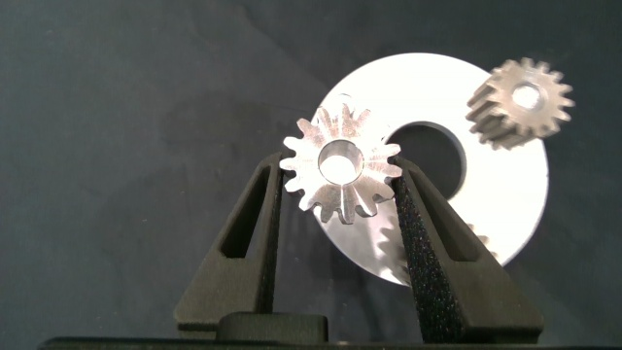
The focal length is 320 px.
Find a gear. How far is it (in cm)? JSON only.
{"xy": [517, 102], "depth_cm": 15.8}
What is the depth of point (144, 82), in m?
0.21
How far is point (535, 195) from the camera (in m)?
0.18
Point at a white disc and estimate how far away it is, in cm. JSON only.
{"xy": [415, 87], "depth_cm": 18.9}
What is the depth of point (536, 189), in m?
0.18
